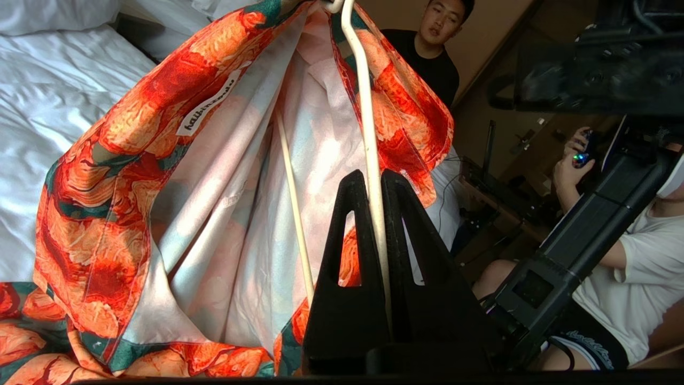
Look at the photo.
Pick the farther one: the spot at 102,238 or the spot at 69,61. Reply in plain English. I think the spot at 69,61.
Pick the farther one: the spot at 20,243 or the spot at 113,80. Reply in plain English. I think the spot at 113,80.
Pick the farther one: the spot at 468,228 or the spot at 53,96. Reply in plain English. I think the spot at 468,228.
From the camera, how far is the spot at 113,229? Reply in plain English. Roughly 0.193 m.
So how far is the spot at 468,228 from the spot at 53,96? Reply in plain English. About 1.351 m.
